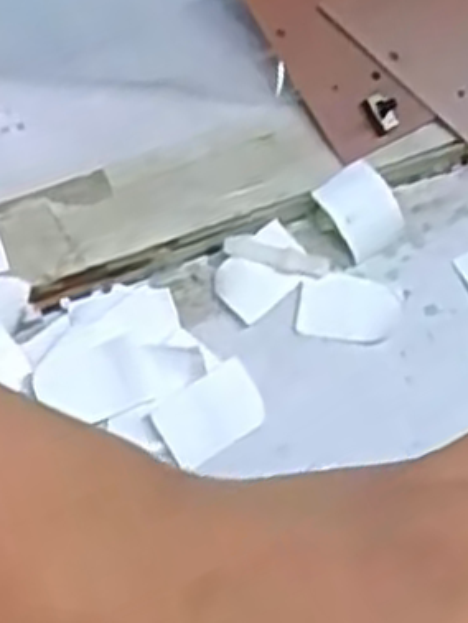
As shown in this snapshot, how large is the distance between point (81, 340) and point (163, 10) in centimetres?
11.7

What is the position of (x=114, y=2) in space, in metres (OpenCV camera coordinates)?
(-0.038, -0.099, 0.364)

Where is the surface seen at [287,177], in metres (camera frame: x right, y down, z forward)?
(0.016, -0.041, 0.340)

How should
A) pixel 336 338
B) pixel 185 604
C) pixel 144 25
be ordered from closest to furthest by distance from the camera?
pixel 185 604, pixel 336 338, pixel 144 25

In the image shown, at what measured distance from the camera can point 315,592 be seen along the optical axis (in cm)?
19.1

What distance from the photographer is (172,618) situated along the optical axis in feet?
0.628

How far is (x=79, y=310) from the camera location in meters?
0.327

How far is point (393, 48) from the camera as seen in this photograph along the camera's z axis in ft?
1.134

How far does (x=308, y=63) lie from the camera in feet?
1.135

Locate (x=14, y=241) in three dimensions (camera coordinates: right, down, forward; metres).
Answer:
(-0.062, -0.020, 0.329)

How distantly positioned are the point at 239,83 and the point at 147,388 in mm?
105

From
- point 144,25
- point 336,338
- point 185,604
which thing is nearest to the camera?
point 185,604

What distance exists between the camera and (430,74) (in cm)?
34.6

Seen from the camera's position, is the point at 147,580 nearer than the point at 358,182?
Yes

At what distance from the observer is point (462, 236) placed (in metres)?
0.342

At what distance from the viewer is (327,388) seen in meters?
0.322

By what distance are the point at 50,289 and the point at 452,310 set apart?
0.384ft

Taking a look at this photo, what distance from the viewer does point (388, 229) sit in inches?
13.38

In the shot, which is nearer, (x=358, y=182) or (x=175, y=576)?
(x=175, y=576)

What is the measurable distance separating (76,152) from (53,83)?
26 millimetres

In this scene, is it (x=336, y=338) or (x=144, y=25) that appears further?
(x=144, y=25)

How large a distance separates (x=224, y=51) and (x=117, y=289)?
8.7 cm

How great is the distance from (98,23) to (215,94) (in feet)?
0.144
